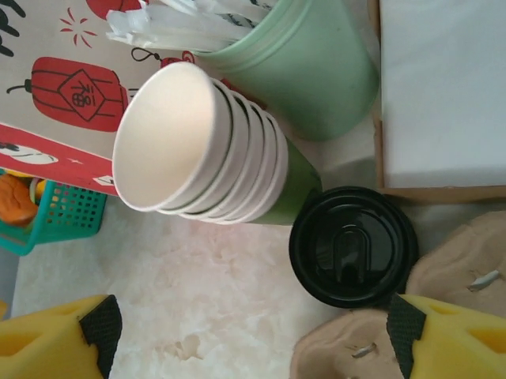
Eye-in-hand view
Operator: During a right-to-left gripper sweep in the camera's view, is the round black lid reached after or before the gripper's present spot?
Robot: before
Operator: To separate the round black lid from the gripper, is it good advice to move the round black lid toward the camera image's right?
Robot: yes
